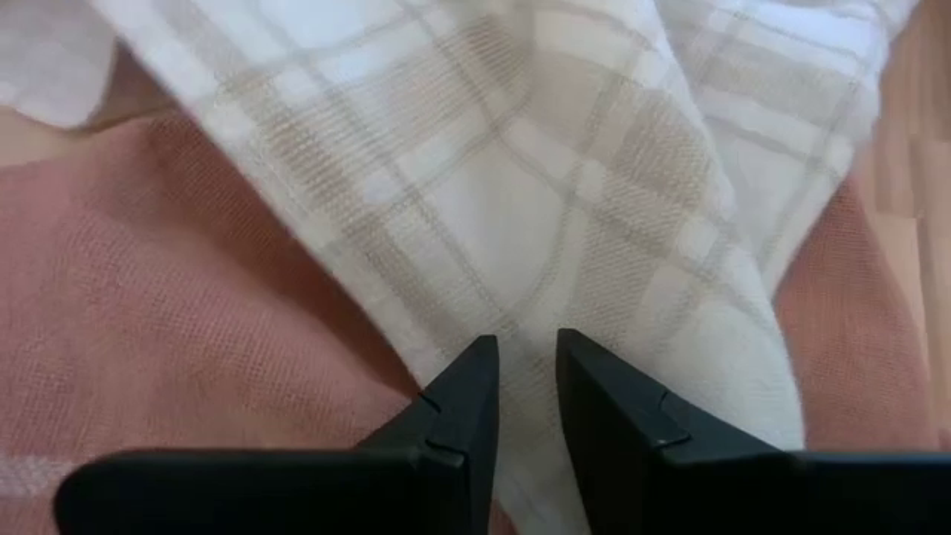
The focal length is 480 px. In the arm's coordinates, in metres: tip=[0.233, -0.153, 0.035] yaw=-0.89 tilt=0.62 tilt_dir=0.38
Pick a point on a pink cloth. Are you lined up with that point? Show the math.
Pink cloth: pixel (164, 297)
Where the gripper would land if lowered straight down: (517, 357)
Gap right in the picture ≈ -0.079 m
Gap up in the picture ≈ 0.011 m
Picture right, in the arm's axes = (cos(yaw), sin(yaw)) = (cos(-0.89), sin(-0.89)) = (0.629, -0.777)
Picture up, in the arm's axes = (-sin(yaw), cos(yaw)) = (0.777, 0.629)
Move = gap right × picture right + gap up × picture up = -0.079 × (0.629, -0.777) + 0.011 × (0.777, 0.629) = (-0.041, 0.068) m
Goal = tip + move = (0.233, -0.153) + (-0.041, 0.068) = (0.192, -0.085) m
Distance to move = √((-0.041)² + 0.068²) = 0.079 m
Lined up (within 0.02 m)? 0.079 ≥ 0.02, so no
